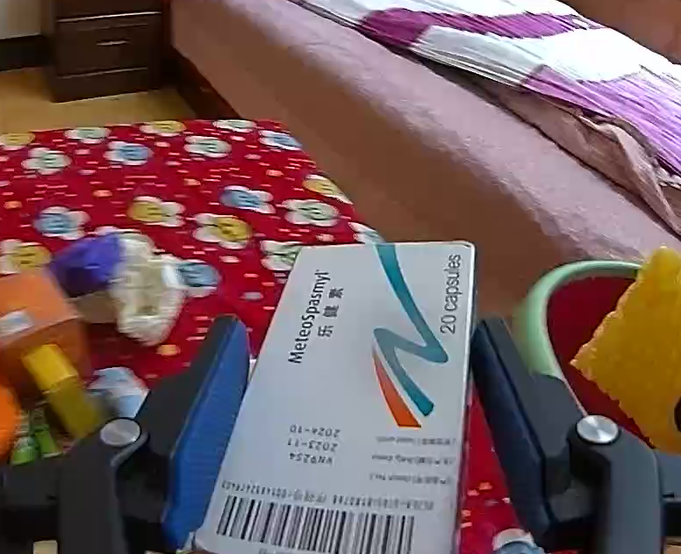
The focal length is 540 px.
Question: Tell me the distance from the viewpoint to the surface at 340,151. Report lengths in cm. Format: JSON
Answer: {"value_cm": 110.2}

Question: Need depth of the medicine box at 351,422 from the camera. Report lengths in cm. Format: JSON
Answer: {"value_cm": 9.8}

